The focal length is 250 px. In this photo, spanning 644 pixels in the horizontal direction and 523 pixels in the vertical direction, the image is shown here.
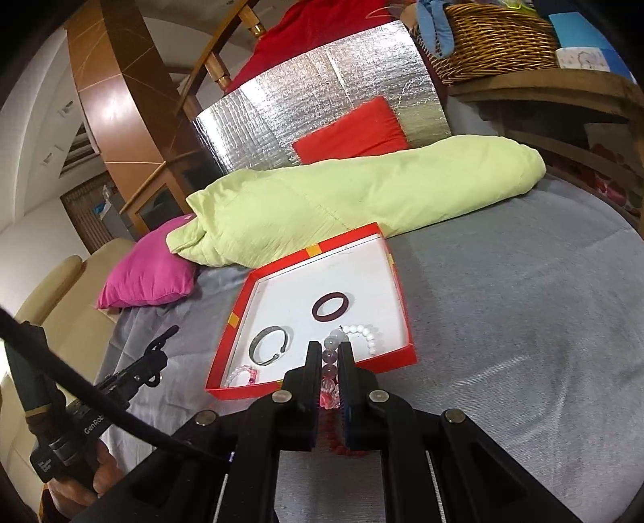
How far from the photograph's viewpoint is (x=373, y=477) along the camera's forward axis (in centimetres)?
15.0

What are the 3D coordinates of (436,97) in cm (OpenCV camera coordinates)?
(40.8, -69.2, 66.0)

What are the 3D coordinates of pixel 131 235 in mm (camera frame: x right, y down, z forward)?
(-3320, -821, 3191)

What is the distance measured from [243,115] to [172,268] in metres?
0.711

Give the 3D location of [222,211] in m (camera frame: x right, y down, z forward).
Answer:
(-0.231, -0.159, 0.501)

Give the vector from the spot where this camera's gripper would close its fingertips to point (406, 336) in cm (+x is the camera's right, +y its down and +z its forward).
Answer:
(8.2, 1.8, 11.3)

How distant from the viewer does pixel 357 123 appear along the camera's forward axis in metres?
0.765

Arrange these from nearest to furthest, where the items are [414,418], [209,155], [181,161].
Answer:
[414,418]
[181,161]
[209,155]

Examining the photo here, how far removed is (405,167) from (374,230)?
130mm

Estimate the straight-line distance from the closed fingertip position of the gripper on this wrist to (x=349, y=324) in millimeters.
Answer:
165

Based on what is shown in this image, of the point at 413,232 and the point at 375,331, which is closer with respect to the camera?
the point at 375,331

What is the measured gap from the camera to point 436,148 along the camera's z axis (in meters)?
0.399

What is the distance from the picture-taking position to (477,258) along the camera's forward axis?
283 millimetres

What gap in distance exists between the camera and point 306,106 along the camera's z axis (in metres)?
0.790

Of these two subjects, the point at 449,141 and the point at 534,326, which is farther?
the point at 449,141

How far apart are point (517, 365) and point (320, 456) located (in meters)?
0.194

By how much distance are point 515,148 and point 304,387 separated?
1.560 feet

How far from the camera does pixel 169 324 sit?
0.582m

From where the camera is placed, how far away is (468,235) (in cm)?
32.8

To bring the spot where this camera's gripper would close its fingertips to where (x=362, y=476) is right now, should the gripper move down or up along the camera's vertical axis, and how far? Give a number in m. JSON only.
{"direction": "down", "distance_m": 0.120}

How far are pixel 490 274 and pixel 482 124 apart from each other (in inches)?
35.63

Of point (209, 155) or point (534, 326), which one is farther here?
point (209, 155)

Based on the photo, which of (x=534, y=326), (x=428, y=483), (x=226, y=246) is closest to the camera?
(x=428, y=483)

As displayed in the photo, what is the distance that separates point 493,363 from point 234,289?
0.523 metres

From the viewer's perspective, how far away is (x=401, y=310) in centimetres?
27.1

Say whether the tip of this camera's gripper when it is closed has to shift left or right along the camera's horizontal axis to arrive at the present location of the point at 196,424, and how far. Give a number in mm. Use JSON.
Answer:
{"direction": "left", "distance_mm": 39}

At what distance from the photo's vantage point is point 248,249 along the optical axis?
1.611ft
